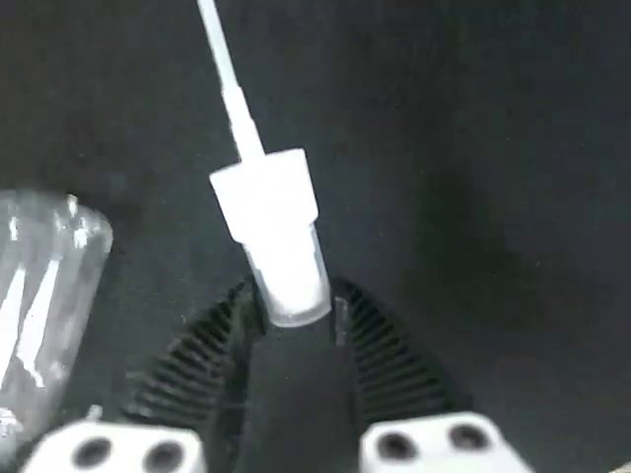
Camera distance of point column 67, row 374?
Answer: The estimated depth of point column 67, row 374 from the camera is 0.204 m.
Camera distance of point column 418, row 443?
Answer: The estimated depth of point column 418, row 443 from the camera is 0.074 m.
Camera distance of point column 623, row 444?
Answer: The estimated depth of point column 623, row 444 from the camera is 0.210 m.
